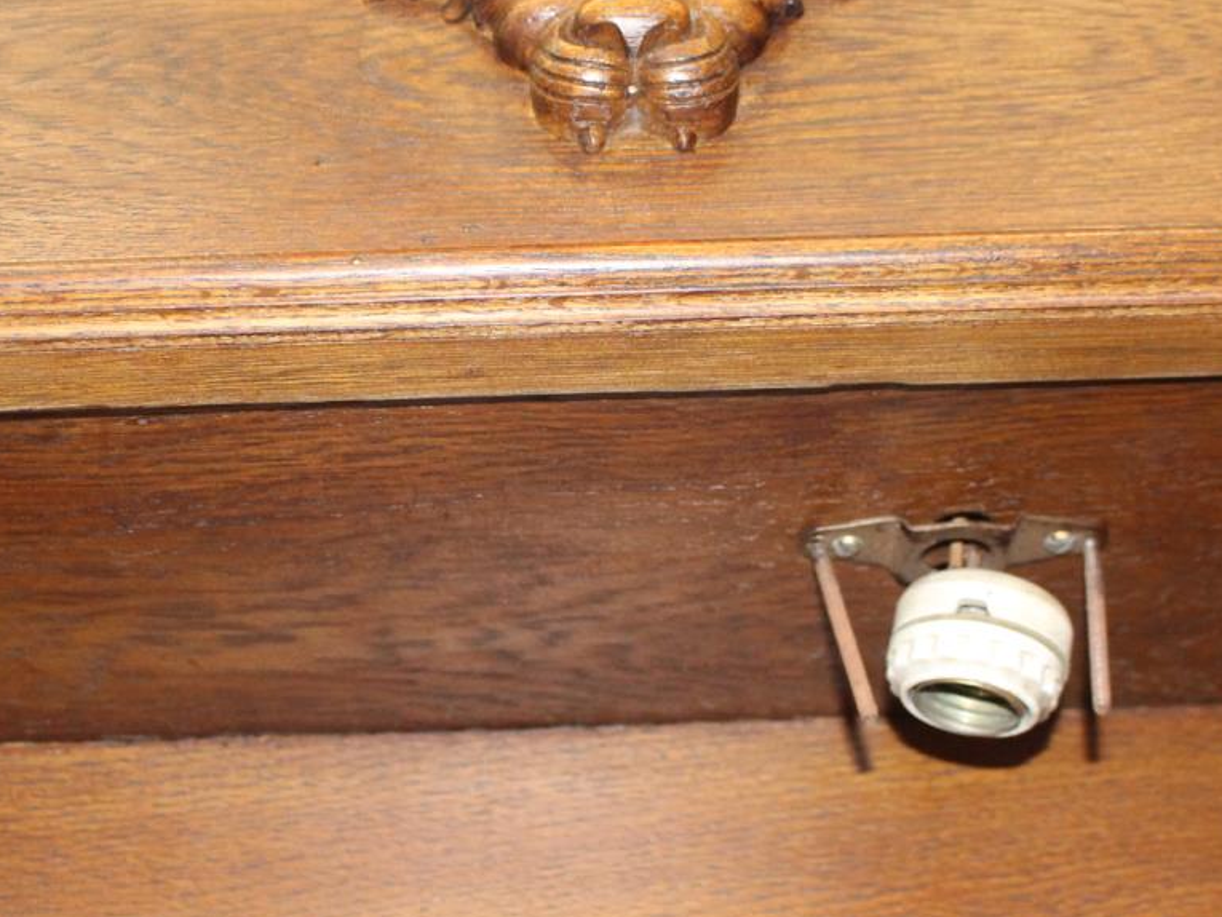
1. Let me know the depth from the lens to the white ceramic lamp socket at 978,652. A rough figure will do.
69 centimeters.
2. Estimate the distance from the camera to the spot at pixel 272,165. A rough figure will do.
71 centimeters.
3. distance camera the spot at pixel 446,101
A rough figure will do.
73 centimeters.
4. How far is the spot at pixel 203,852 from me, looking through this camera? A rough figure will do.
78 centimeters.
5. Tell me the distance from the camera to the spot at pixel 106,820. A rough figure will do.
78 centimeters.
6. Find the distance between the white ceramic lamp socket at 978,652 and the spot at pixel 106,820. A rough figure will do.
25 centimeters.
